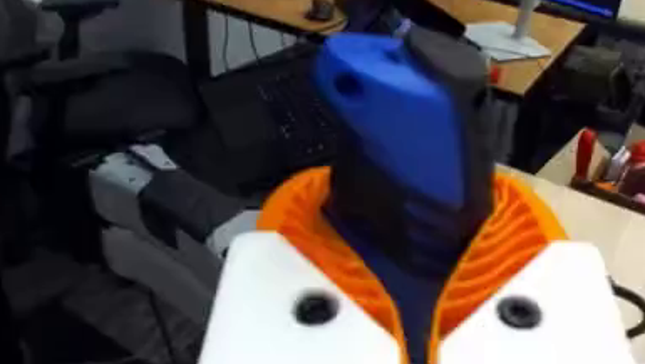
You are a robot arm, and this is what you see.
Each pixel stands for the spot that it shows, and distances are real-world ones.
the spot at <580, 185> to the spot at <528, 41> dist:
0.74 meters
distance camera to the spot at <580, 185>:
1.01 meters
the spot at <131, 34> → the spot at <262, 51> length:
0.72 meters
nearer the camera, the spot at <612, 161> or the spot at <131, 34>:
the spot at <612, 161>
